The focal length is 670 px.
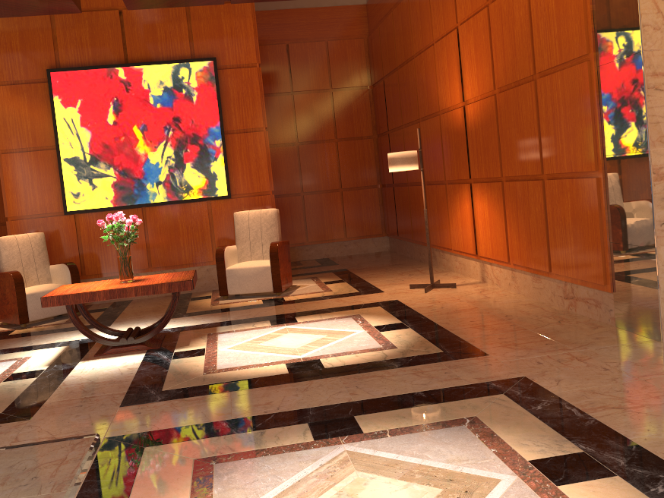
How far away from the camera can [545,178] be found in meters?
5.42

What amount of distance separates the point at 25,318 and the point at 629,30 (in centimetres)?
619

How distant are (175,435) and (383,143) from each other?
7.67m

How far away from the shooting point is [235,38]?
8.23m

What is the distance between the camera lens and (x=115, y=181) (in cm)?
808

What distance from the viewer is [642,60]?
4068mm

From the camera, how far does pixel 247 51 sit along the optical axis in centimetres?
827

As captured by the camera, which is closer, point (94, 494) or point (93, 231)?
point (94, 494)

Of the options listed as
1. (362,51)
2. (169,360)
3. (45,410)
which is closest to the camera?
(45,410)

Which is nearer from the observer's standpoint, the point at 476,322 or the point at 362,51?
the point at 476,322

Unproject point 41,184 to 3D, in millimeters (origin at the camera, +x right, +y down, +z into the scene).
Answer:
(-3489, -771, 8012)

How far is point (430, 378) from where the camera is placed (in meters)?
3.96

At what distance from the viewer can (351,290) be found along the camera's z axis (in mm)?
7413

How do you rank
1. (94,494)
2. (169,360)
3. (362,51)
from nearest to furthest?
(94,494) → (169,360) → (362,51)

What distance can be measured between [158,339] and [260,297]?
191 cm

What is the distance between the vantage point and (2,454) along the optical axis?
1253mm

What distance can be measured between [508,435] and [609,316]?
2160mm

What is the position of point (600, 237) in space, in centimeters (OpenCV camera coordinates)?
(186, -8, 470)

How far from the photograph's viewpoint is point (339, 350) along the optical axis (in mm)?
4821

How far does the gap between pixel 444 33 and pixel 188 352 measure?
14.6ft

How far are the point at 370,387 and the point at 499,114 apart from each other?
3253mm

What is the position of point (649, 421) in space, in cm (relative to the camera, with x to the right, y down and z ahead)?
(140, 76, 302)

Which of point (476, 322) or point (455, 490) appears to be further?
point (476, 322)
